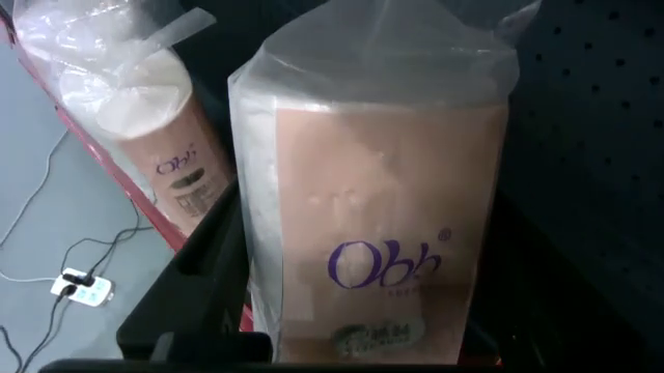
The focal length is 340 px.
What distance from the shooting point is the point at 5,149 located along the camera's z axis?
4.724 feet

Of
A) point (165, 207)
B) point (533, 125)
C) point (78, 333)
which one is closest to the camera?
point (165, 207)

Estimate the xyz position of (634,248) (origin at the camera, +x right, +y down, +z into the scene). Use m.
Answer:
(0.308, 0.062, 0.341)

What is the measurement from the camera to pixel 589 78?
0.293 m

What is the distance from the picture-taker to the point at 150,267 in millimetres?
1285

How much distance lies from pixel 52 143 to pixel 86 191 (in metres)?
0.302

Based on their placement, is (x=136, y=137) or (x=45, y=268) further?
(x=45, y=268)

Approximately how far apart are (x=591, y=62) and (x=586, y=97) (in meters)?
0.031

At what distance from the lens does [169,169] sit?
0.225 m

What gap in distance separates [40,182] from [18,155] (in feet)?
0.614

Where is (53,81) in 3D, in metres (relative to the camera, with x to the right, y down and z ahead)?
(-0.184, -0.070, 0.219)

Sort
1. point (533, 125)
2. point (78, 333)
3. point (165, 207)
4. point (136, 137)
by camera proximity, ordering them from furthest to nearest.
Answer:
point (78, 333)
point (533, 125)
point (165, 207)
point (136, 137)

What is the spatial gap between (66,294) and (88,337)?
177mm

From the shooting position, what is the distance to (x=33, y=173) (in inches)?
54.96

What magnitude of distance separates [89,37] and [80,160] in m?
1.545

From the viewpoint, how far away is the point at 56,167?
142.9 centimetres

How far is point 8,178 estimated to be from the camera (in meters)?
1.384

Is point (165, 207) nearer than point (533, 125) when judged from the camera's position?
Yes

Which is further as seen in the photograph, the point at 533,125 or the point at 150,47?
the point at 533,125

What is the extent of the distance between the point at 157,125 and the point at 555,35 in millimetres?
331

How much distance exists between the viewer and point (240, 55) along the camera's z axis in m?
0.501

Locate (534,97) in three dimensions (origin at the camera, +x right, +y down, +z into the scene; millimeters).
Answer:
(202, -89, 334)

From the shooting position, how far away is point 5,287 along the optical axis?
1.227 meters
